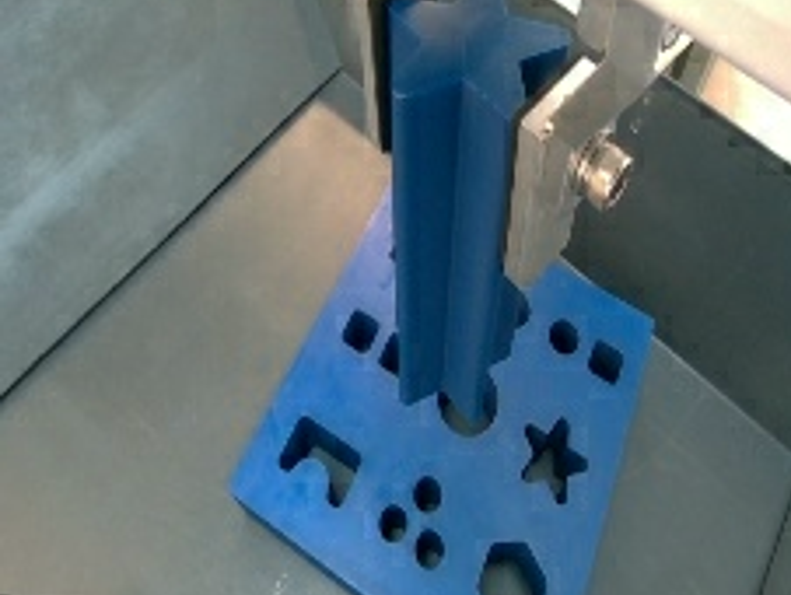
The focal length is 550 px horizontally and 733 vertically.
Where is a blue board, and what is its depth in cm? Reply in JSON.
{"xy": [428, 523], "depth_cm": 35.5}
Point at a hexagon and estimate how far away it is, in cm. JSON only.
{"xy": [512, 582], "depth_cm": 38.5}
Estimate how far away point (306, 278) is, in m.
0.484
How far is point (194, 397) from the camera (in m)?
0.439
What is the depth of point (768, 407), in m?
0.429
